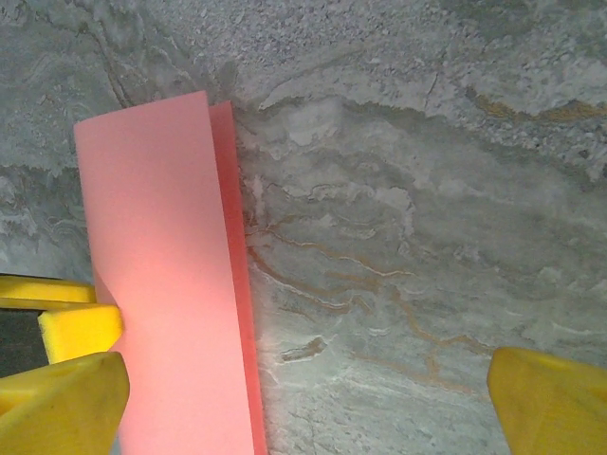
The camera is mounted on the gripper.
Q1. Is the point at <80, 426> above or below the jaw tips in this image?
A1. Below.

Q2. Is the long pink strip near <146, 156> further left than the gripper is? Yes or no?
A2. Yes.

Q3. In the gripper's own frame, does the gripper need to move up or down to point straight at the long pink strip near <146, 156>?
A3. Up.

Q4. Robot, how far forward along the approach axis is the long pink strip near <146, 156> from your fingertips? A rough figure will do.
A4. 10 cm.

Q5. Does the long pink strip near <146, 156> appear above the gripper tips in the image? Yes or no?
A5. Yes.

